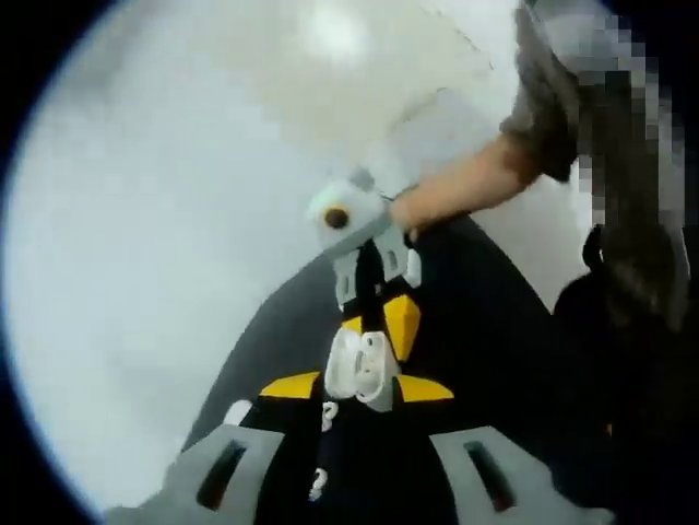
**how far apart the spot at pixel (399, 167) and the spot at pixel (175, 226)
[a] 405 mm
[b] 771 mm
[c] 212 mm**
b

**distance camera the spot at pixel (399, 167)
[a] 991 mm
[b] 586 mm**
b

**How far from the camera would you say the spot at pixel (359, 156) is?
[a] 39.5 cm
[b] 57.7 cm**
b

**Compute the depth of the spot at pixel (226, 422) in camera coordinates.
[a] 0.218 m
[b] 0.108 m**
a

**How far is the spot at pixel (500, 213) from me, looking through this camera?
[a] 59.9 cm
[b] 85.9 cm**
a

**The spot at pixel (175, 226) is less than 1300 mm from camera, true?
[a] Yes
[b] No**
a

